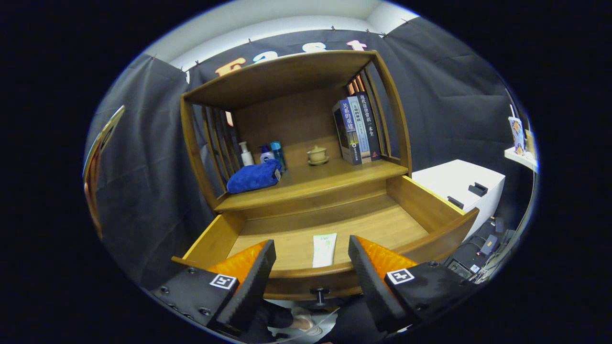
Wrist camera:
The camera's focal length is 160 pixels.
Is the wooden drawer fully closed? No, the drawer is pulled open.
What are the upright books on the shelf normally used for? Reading
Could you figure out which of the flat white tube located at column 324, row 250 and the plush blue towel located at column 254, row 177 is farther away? The plush blue towel.
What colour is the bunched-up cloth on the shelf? Blue
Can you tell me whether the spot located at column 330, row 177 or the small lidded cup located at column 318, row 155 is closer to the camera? The spot located at column 330, row 177.
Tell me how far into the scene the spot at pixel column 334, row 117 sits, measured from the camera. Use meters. Approximately 0.651 m.
